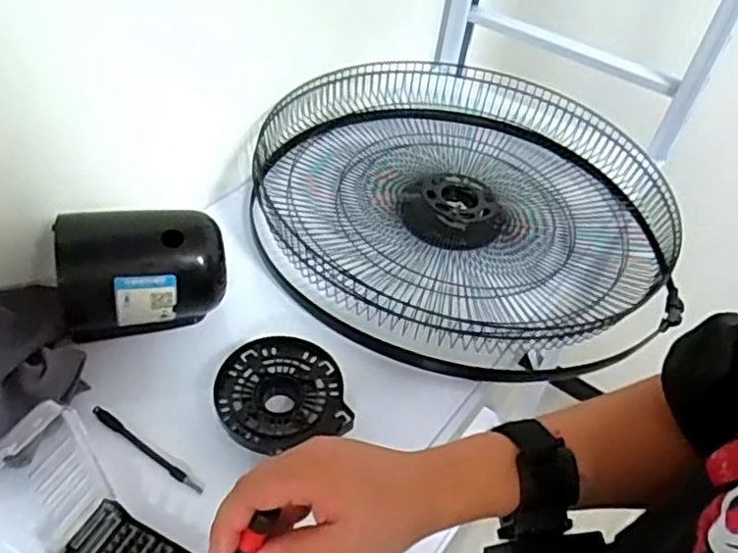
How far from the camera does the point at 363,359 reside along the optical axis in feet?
2.13

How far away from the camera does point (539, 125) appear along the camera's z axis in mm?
973

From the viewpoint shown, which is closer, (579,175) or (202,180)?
(579,175)

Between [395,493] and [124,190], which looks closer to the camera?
[395,493]

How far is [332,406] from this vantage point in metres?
0.57

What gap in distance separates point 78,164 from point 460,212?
1060 mm

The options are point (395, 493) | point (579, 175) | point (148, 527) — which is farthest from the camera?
point (579, 175)

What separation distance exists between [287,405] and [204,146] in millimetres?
1035

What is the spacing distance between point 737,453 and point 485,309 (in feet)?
1.30

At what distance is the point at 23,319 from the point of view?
1.864 ft

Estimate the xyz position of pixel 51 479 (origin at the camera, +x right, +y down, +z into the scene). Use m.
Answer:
(-0.245, 0.157, 0.482)

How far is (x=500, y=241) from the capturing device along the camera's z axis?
0.76m

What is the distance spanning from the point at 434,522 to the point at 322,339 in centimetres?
31.1

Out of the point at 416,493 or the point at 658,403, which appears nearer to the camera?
the point at 416,493

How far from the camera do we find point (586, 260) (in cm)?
76.6

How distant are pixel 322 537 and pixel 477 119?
2.430 feet

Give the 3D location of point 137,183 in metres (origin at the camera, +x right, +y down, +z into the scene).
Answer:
(-0.551, -0.221, 1.506)

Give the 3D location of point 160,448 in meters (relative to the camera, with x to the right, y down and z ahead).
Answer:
(-0.181, 0.150, 0.546)

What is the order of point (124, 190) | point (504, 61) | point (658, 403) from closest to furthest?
1. point (658, 403)
2. point (504, 61)
3. point (124, 190)

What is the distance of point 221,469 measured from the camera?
0.53m

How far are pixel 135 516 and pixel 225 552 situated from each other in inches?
6.60

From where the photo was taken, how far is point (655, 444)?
0.40 meters

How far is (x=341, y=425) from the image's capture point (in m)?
0.55
